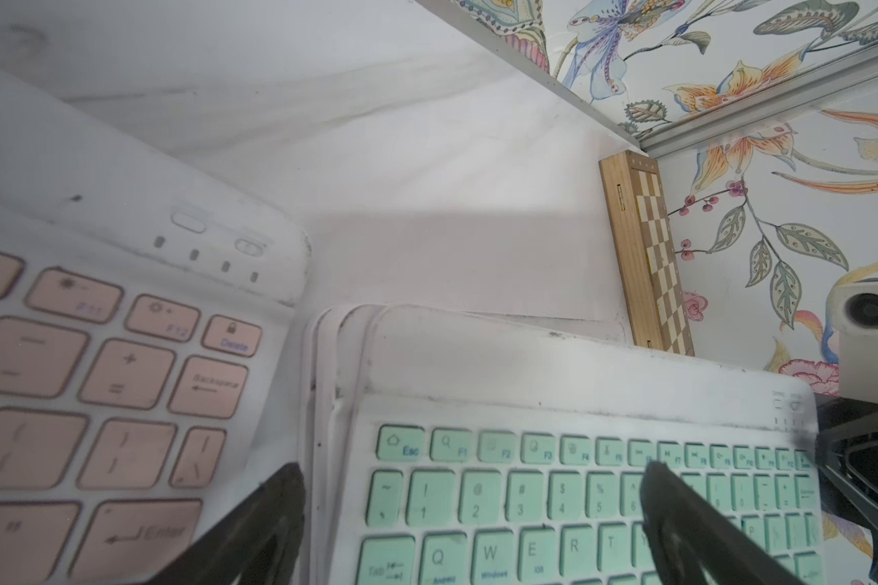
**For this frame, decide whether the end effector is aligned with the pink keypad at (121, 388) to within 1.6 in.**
No

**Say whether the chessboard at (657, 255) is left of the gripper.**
No

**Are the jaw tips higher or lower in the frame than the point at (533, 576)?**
In the frame, the jaw tips appear higher than the point at (533, 576).

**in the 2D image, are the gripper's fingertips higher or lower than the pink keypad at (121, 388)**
In the 2D image, the gripper's fingertips appear lower than the pink keypad at (121, 388).

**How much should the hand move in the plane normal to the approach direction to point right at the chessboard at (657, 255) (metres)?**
Move the gripper 0.199 m right and 0.050 m down.

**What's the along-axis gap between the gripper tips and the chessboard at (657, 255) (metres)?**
The chessboard at (657, 255) is 0.287 m ahead.

